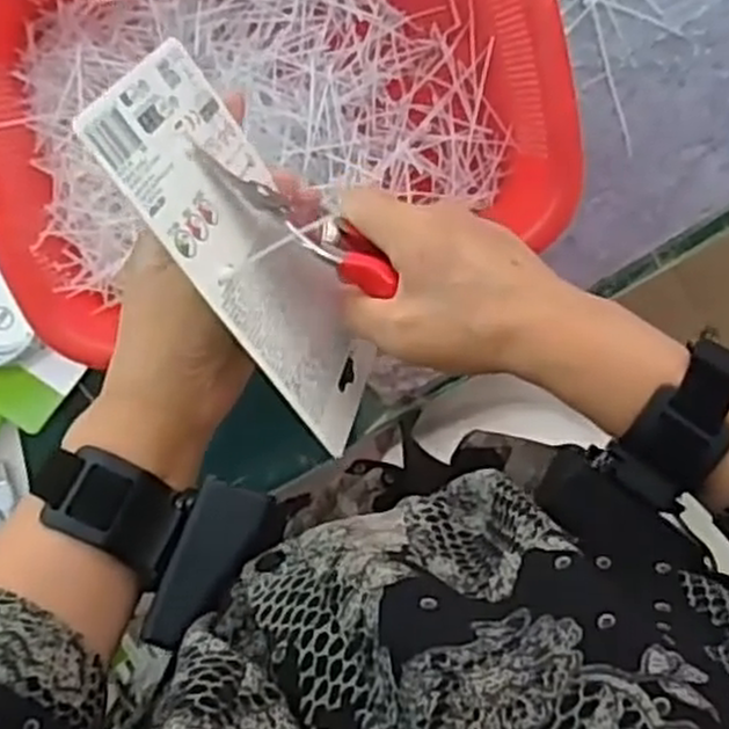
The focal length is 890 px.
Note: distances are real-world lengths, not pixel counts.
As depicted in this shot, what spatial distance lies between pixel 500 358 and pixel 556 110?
0.19 meters

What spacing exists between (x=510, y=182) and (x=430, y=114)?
0.220 feet

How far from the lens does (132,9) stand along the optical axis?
53.9 centimetres

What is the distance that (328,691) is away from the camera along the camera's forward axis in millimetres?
296

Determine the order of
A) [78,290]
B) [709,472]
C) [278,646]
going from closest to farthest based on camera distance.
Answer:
[278,646] → [709,472] → [78,290]

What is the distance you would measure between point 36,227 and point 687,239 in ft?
1.37

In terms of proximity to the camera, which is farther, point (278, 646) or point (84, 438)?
point (84, 438)

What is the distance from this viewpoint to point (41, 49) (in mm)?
537

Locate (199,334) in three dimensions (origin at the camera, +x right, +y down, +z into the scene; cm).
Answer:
(-7.1, -1.3, 38.8)

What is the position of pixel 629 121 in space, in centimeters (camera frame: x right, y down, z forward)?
(17.6, -16.2, 57.4)

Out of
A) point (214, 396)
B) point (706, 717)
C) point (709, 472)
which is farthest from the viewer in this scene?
point (214, 396)

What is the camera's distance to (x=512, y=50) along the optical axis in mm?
544

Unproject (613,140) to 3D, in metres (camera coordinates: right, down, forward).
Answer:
(0.166, -0.149, 0.577)

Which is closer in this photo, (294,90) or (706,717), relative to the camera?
(706,717)

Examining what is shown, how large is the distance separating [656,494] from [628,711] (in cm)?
16.2

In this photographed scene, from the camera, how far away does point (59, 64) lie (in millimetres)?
535

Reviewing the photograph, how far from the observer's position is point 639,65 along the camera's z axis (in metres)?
0.56

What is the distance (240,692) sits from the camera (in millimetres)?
295

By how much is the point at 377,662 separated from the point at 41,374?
0.38 m

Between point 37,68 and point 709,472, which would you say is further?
point 37,68

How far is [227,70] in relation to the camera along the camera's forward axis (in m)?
0.53

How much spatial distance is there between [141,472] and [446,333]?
139 mm

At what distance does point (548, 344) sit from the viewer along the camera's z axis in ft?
1.21
